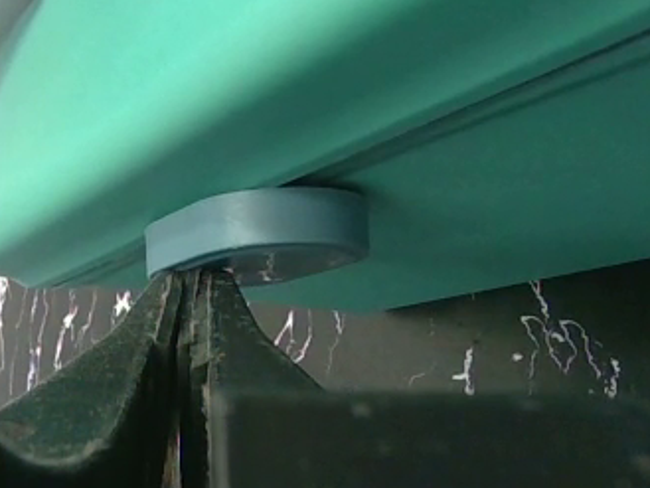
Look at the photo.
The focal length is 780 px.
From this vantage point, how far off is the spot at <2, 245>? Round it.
17 cm
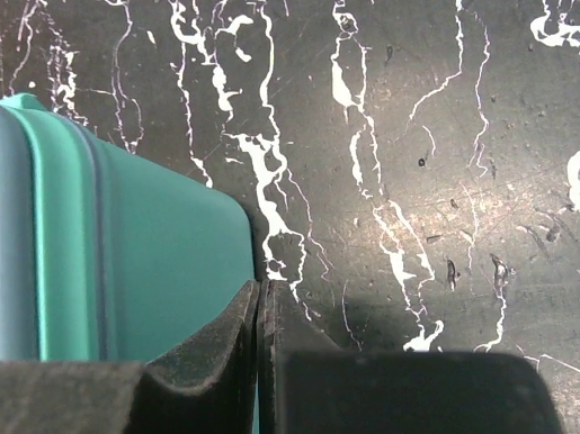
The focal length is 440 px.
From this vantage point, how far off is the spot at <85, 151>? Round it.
13 cm
